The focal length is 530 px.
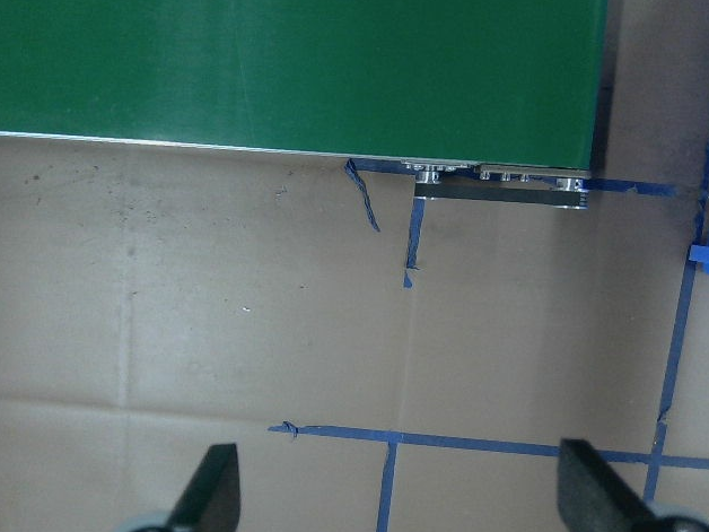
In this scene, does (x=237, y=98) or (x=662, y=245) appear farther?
(x=662, y=245)

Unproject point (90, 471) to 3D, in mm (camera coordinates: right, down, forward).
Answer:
(-245, 191, 489)

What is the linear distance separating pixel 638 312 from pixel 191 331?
1.286 feet

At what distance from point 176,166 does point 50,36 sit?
0.417 feet

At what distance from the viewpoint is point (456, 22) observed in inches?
14.16

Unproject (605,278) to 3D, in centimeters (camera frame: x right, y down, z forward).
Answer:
(21.6, 1.1, 45.1)

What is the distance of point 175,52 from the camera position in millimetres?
368

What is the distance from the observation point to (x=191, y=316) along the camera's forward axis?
1.528ft

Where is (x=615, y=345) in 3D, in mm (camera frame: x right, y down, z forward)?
(229, 69, 459)

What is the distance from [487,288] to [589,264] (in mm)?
89

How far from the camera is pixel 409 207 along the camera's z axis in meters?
0.447

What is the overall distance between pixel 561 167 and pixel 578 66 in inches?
2.76

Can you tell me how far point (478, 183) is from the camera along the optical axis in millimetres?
391

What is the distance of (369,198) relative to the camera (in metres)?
0.447

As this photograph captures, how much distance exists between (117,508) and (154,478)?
48 millimetres

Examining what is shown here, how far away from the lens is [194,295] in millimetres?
463

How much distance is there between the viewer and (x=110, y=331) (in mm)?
470

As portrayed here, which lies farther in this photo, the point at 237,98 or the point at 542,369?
the point at 542,369

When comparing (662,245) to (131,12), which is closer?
(131,12)

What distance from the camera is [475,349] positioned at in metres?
0.463

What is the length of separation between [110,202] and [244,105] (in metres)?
0.167
